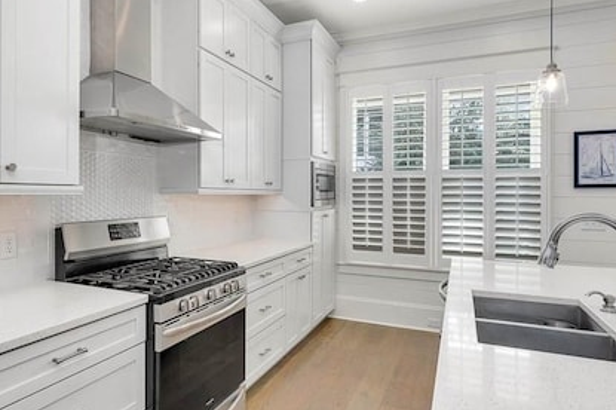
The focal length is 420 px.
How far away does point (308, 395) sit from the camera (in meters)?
2.81

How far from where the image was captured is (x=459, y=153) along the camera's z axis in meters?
3.93

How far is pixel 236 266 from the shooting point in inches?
93.3

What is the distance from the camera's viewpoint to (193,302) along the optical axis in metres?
1.92

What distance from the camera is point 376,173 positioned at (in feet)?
13.8

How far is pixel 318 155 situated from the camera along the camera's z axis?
150 inches

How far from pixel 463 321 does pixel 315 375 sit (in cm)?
189

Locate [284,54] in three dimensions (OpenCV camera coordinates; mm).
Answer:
(-227, -1350, 3736)

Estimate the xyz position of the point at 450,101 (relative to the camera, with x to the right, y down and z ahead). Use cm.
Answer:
(129, -95, 396)

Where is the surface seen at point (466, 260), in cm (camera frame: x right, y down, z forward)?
(105, 37, 288)

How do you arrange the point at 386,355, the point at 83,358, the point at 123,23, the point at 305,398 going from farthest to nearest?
the point at 386,355
the point at 305,398
the point at 123,23
the point at 83,358

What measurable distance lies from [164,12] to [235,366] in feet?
7.39

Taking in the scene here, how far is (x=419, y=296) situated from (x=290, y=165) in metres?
1.79

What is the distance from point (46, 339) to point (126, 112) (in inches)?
39.4

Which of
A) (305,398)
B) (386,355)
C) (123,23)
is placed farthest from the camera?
(386,355)

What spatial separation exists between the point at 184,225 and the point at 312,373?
1465mm

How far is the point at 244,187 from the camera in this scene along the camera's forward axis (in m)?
3.13

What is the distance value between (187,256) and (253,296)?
0.60 metres

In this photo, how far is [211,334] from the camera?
82.5 inches

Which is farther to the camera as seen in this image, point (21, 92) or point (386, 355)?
point (386, 355)

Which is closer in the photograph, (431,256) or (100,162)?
(100,162)

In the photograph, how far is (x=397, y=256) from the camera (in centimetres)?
416
